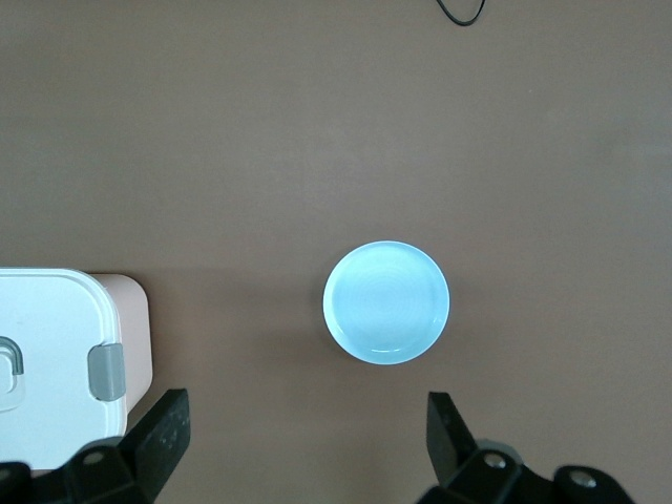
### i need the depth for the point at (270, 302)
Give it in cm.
around 62.1 centimeters

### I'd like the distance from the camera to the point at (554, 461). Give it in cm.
around 63.5 centimeters

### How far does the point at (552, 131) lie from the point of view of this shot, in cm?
around 60.2 centimeters

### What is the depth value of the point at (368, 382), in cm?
around 62.9 centimeters

